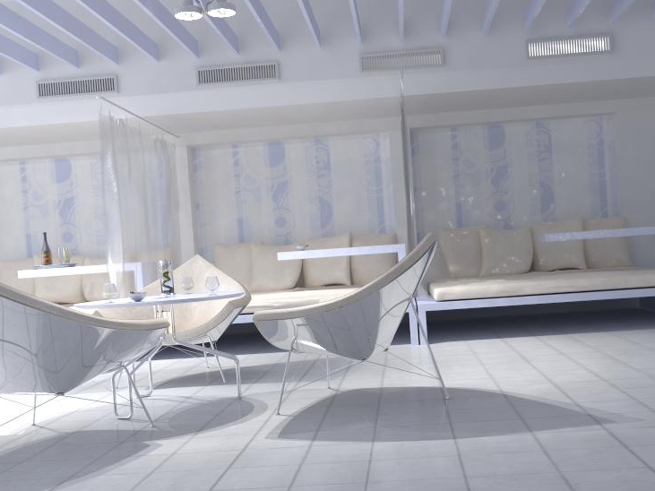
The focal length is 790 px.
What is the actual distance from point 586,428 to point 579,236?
3.85 metres

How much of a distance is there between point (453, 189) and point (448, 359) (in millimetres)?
3354

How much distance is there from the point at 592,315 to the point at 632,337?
1.74 metres

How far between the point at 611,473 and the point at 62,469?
6.01 ft

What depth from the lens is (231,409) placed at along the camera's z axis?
3692 mm

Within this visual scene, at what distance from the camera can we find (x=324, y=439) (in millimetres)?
2935

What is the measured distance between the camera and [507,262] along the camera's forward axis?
24.2 feet

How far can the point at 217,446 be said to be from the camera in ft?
9.71

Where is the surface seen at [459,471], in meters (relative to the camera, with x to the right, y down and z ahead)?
(0.40, 0.68, 2.36)

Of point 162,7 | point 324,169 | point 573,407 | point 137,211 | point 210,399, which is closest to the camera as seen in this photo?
point 573,407

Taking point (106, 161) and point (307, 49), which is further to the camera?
point (307, 49)

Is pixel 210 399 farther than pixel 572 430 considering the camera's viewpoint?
Yes

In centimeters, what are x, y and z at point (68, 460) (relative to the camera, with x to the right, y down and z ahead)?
(-95, 79, 293)

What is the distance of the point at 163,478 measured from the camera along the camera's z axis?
101 inches

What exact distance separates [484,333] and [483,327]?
50 centimetres

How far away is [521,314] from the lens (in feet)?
25.0

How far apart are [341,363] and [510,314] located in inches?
122

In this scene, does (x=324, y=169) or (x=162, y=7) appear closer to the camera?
(x=162, y=7)

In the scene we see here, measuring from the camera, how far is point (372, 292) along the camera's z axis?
10.9 ft

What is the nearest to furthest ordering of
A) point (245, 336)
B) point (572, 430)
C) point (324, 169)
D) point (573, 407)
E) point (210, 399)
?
point (572, 430) → point (573, 407) → point (210, 399) → point (245, 336) → point (324, 169)

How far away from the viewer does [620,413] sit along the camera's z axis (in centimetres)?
298

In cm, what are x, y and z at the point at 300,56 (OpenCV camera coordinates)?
(-23, -160, 685)

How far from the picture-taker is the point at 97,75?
7011mm
